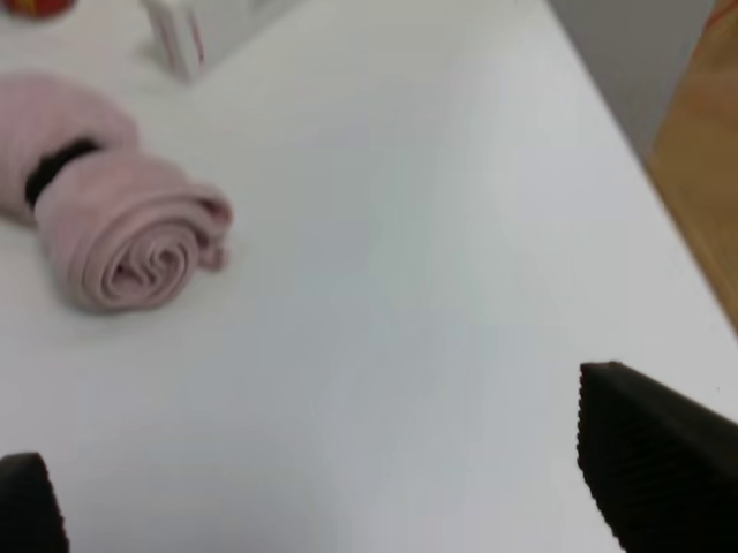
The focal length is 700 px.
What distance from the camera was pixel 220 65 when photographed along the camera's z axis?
0.470 meters

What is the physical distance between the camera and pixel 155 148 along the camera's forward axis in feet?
1.384

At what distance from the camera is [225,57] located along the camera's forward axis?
472mm

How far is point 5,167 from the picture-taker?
341 millimetres

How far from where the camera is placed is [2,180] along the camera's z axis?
1.131ft

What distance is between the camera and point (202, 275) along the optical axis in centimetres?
35.9
